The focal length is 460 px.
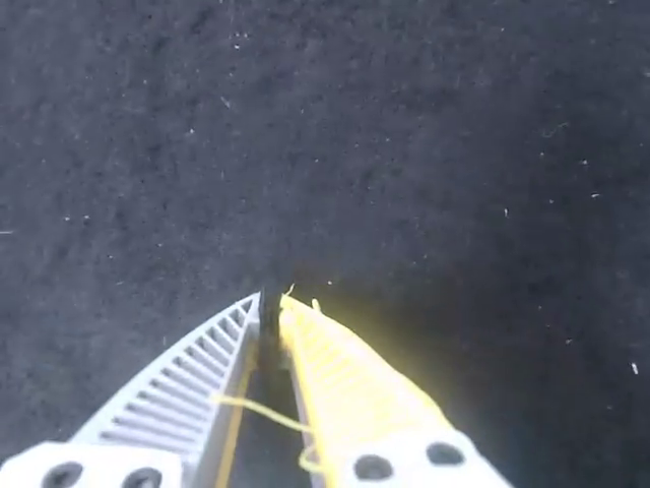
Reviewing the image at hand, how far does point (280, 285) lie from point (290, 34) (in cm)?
7.6

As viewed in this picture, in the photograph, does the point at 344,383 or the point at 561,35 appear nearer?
the point at 344,383

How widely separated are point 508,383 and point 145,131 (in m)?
0.129

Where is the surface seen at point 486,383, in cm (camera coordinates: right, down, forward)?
(5.0, 4.2, 13.3)

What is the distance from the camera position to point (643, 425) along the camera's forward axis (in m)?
0.133

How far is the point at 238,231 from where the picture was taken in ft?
0.447

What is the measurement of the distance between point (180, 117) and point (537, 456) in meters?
0.143

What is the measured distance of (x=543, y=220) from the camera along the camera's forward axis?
5.38 inches

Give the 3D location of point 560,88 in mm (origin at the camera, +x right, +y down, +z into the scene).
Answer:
(74, -45, 139)

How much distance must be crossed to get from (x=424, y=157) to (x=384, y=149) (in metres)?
0.012

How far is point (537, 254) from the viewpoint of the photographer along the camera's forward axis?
0.446ft

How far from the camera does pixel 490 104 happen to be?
13.9 cm

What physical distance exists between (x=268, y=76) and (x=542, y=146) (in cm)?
8.5

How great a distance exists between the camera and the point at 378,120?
0.138m

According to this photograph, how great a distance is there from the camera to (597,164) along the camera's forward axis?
138 mm

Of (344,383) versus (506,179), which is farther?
(506,179)

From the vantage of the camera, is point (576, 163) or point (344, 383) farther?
point (576, 163)

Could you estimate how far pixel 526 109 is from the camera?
5.45 inches

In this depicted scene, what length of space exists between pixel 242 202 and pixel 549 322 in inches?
3.80

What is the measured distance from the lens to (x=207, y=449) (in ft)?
0.268

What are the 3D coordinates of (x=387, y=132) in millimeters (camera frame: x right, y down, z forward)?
(22, -32, 138)
